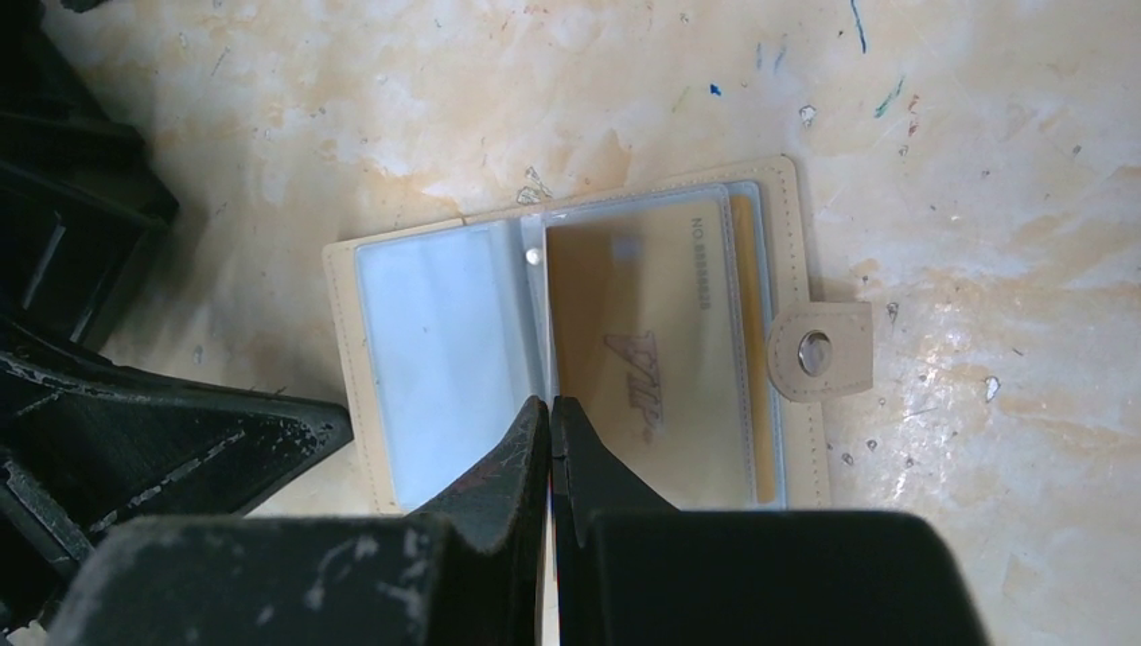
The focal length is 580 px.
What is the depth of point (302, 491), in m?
0.238
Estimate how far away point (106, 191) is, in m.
0.213
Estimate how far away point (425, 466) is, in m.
0.205
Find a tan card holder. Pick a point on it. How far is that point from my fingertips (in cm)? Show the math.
Where the fingertips would meet: at (555, 407), depth ≈ 14.9 cm
Tan card holder: at (619, 299), depth ≈ 17.4 cm
Forward = object depth − fingertip depth = 17.4 − 14.9 = 2.5 cm
Right of the fingertips ≈ 1.8 cm
Down from the fingertips ≈ -2.9 cm
Total distance = √(forward² + right² + down²) = √(2.5² + 1.8² + (-2.9)²) = 4.2 cm
